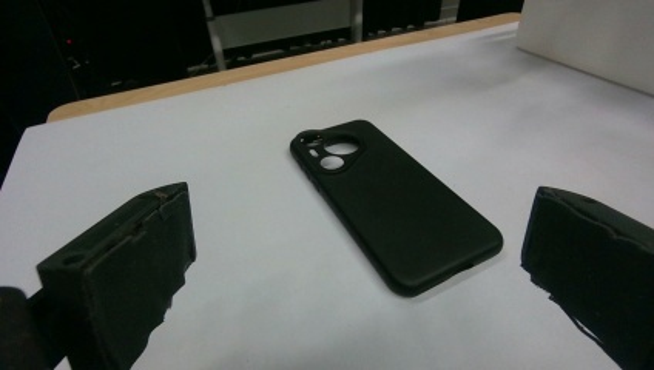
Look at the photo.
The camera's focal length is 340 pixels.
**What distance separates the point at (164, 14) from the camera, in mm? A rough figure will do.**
About 1394 mm

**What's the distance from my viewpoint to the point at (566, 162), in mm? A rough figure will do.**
About 261 mm

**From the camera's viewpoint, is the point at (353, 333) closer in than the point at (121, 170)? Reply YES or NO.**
YES

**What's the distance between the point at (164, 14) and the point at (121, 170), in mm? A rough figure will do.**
About 1423 mm

